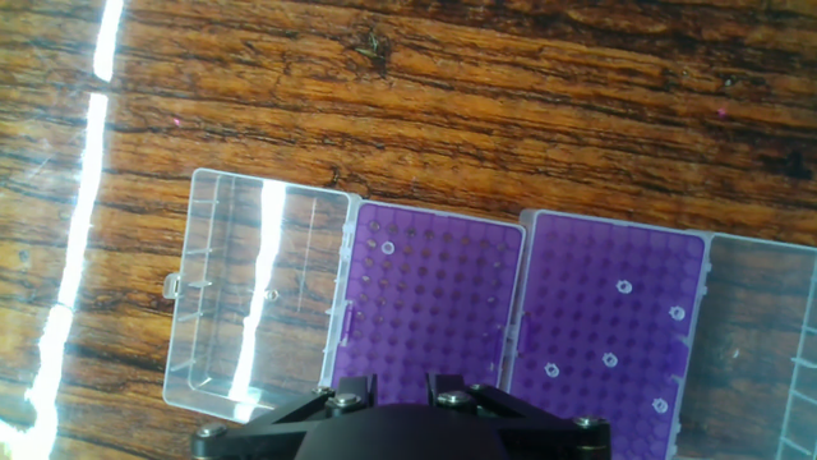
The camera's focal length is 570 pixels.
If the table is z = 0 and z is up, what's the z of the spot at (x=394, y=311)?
0.043m
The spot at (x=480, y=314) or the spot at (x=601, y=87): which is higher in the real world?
The spot at (x=480, y=314)
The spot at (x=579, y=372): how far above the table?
0.045m
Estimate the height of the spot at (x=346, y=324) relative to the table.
0.043m
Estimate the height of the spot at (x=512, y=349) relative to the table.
0.041m
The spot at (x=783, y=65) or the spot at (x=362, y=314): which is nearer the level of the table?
The spot at (x=783, y=65)
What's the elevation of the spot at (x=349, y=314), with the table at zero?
0.043m
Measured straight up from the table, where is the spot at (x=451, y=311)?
0.043m
